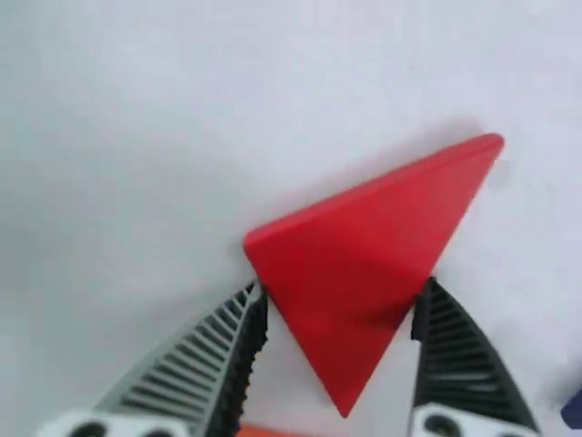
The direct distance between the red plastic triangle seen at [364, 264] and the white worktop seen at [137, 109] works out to 7.0 cm.
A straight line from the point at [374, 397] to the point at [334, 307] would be 4.2 cm long.
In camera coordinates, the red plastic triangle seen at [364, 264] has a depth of 11.2 cm.
